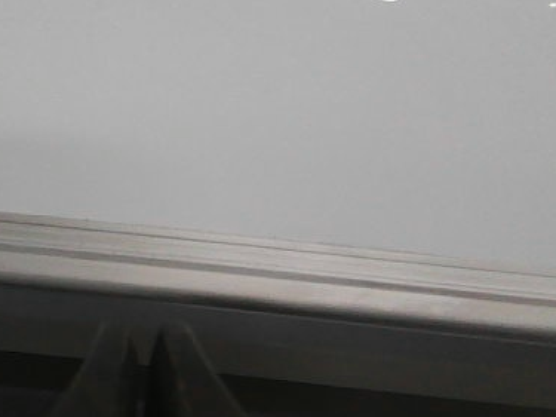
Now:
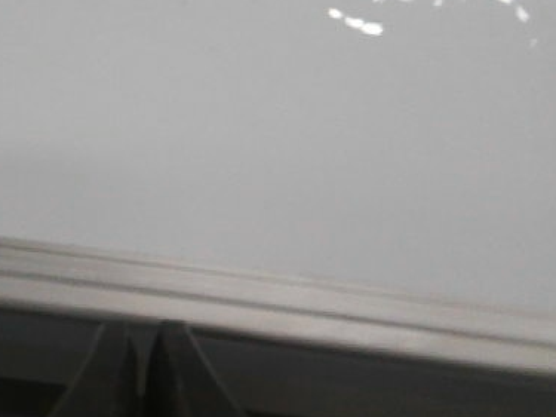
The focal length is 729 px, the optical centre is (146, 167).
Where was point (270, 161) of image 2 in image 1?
[285, 132]
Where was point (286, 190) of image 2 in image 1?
[302, 161]
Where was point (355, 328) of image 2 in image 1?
[375, 299]
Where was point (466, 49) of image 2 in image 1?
[482, 14]
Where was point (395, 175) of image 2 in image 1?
[412, 144]
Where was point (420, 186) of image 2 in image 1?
[438, 154]
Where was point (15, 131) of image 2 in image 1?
[27, 108]
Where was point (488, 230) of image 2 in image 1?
[509, 197]
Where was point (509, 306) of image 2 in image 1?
[533, 274]
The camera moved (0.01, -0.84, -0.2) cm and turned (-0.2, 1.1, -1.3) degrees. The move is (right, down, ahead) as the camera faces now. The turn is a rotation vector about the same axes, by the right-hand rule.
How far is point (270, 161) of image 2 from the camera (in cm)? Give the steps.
In image 1: (285, 132)
Lens distortion: small
Corrected for the turn = (285, 132) rotated by (0.2, -1.1, 1.3) degrees = (271, 133)
Parallax in y = 133 - 161 = -28 px
Pixels from centre = 133 - 167 = -34 px
Depth = (focal length * move down - pixels from centre * move ahead) / parallax = (729 * (-0.84) - (-34) * (-0.2)) / (-28) = (-612.36 - 6.8) / (-28) = -619.16 / (-28) = 22.1 cm
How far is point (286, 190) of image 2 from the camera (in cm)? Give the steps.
In image 1: (302, 161)
Lens distortion: small
Corrected for the turn = (302, 161) rotated by (0.2, -1.1, 1.3) degrees = (288, 162)
Parallax in y = 162 - 190 = -28 px
Pixels from centre = 162 - 167 = -5 px
Depth = (focal length * move down - pixels from centre * move ahead) / parallax = (729 * (-0.84) - (-5) * (-0.2)) / (-28) = (-612.36 - 1) / (-28) = -613.36 / (-28) = 21.9 cm
